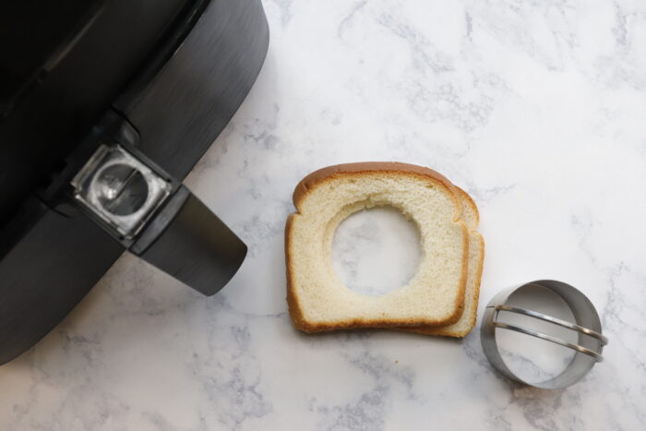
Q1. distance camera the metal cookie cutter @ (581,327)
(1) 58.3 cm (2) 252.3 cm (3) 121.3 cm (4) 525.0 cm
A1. 1

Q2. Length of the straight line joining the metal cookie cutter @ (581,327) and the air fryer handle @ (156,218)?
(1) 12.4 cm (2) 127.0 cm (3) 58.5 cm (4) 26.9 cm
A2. 4

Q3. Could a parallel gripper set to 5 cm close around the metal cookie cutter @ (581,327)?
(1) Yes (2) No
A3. 2

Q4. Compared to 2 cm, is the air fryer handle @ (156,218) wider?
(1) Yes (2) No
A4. 1

